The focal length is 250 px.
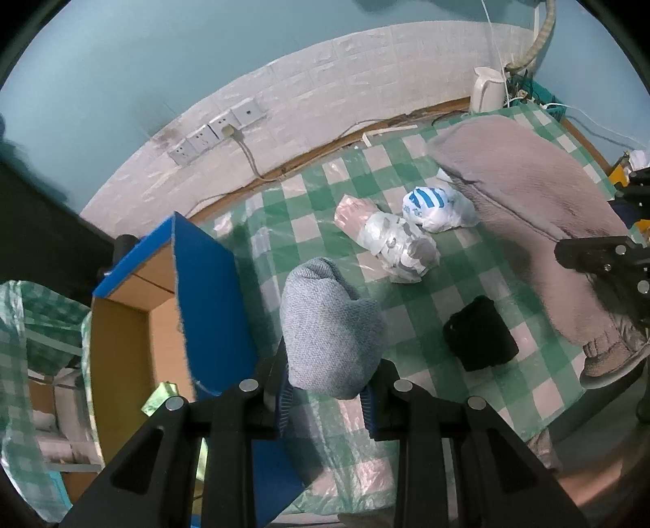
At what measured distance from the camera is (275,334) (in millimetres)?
254

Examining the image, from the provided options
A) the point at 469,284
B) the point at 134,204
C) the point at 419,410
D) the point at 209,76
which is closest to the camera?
the point at 419,410

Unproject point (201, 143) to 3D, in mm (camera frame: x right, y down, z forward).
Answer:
(-396, -423, 661)

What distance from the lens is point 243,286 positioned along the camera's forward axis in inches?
11.73

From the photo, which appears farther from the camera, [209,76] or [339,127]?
[339,127]

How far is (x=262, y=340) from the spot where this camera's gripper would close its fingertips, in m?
0.150

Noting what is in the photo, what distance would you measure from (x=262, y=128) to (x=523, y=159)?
0.793 metres

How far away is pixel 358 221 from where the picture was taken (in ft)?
0.809

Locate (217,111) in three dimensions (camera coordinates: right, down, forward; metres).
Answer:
(-0.320, -0.490, 0.591)

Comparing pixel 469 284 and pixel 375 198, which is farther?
pixel 375 198

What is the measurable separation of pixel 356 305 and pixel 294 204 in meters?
0.252

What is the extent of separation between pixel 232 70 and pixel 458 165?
71.4cm

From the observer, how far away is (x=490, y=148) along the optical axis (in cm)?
10.9

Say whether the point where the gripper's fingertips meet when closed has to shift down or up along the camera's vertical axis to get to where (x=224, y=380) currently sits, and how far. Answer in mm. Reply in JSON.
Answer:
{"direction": "down", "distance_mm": 52}

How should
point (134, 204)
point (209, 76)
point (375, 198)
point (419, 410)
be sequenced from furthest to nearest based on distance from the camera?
1. point (134, 204)
2. point (209, 76)
3. point (375, 198)
4. point (419, 410)

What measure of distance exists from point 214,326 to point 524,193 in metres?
0.250

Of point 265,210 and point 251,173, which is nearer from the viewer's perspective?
point 265,210

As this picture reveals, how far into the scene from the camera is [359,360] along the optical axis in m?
0.080

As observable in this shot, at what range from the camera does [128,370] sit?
26.6 centimetres

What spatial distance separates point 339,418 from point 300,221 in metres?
0.222

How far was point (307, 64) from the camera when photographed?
54.2cm

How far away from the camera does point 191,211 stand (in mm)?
887

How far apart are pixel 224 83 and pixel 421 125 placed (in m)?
0.717

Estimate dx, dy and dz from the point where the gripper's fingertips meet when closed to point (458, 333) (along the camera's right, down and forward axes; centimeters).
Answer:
(11.7, 1.7, 5.9)

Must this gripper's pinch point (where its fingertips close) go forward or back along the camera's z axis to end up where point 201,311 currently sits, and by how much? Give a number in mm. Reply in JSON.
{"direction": "forward", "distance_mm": 67}

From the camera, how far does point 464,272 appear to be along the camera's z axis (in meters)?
0.238

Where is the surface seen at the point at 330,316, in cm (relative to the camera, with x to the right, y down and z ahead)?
(0.2, 1.4, 7.9)
